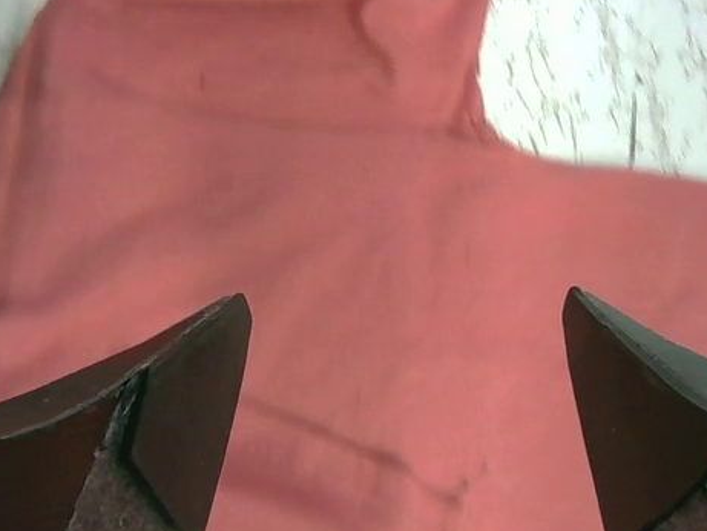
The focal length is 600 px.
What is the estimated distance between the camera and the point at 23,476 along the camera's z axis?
0.221ft

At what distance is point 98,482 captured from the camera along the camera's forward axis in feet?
0.271

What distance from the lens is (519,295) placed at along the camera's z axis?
329 mm

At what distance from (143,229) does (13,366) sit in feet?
0.238

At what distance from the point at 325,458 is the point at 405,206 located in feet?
0.424

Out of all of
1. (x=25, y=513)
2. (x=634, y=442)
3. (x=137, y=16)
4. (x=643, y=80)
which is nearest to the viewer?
(x=25, y=513)

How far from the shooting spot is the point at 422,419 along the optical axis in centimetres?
31.1

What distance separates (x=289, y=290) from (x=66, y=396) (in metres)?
0.202

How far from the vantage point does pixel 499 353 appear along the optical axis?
325 mm

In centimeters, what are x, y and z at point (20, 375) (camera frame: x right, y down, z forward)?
(-13.1, 4.3, 25.3)

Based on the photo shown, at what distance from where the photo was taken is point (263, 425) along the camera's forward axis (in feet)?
0.926

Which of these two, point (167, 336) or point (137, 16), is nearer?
point (167, 336)

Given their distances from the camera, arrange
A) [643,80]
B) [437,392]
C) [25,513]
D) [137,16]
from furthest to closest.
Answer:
[643,80] → [437,392] → [137,16] → [25,513]

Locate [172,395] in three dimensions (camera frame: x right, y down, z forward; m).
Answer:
(-0.030, 0.022, 0.105)

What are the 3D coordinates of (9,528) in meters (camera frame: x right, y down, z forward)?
(-0.035, 0.027, 0.066)

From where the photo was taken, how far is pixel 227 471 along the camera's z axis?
0.277m

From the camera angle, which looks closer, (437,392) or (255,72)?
(255,72)

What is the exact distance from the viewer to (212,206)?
28.0 centimetres

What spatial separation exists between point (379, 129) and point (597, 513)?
25.5 centimetres

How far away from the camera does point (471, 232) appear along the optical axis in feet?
1.046

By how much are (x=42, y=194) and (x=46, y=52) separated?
5.9 cm

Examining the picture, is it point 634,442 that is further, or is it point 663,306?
point 663,306

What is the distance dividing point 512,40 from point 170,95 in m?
0.185
